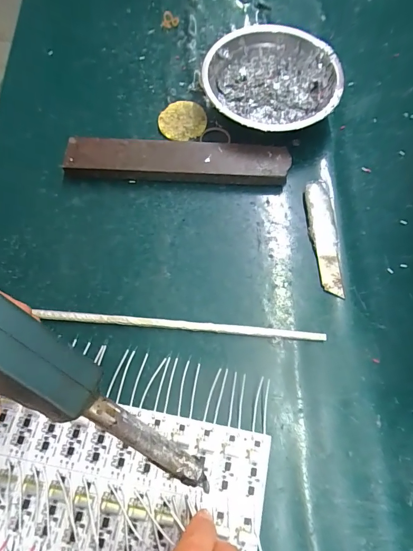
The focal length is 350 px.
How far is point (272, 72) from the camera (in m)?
0.304
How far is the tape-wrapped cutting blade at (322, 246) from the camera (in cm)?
29.1
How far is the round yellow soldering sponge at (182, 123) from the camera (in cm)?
33.4
